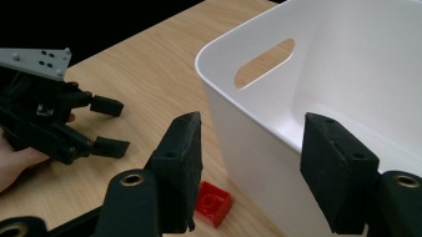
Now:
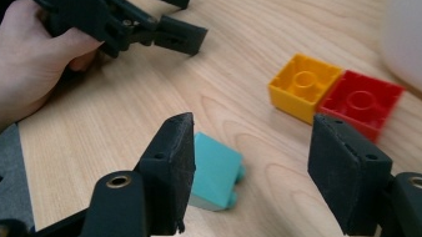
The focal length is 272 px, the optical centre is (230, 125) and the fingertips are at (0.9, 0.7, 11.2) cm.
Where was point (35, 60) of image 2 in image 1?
[0, 169]
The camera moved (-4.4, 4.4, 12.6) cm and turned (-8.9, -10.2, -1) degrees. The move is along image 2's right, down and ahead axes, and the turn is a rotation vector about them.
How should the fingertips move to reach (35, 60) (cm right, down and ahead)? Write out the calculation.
Match in image 1: (0, 169)
Lens distortion: small
Without the rotation = (0, 169) rotated by (8.9, 10.2, 1) degrees = (74, 121)
Disparity in y = 121 − 60 = 61 px
Pixels from centre = 121 − 125 = -4 px
Depth = (focal length × move down − pixels from centre × move ahead) ÷ disparity = (272 × 4.4 − (-4) × 12.6) ÷ 61 = (1196.8 − (-50.4)) ÷ 61 = 1247.2 ÷ 61 = 20.4 cm
Right of the camera = (x − centre x) × depth ÷ focal length = (35 − 230) × 20.4 ÷ 272 = -14.6 cm
Down from the camera = (y − centre y) × depth ÷ focal length = (60 − 125) × 20.4 ÷ 272 = -4.9 cm
Offset = (right, down, depth) − fingertips = (-14.6, -4.9, 20.4) − (0.9, 0.7, 11.2) = (-15.5, -5.6, 9.2) cm
Would closing now pinch that exact spot? no
